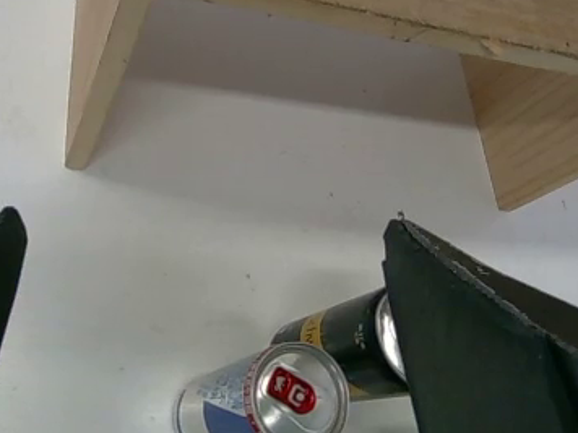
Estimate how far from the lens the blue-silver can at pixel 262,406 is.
0.309 meters
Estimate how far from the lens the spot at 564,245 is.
0.621 meters
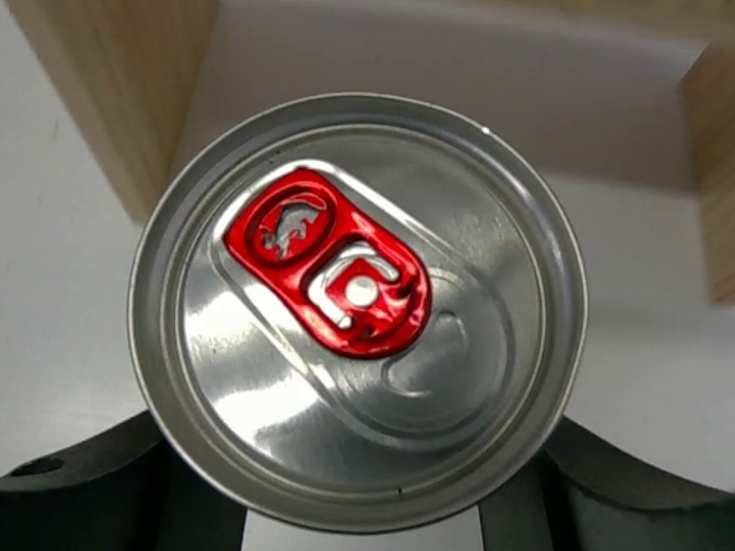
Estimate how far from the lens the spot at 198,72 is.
0.410 meters
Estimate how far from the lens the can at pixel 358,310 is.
0.079 meters
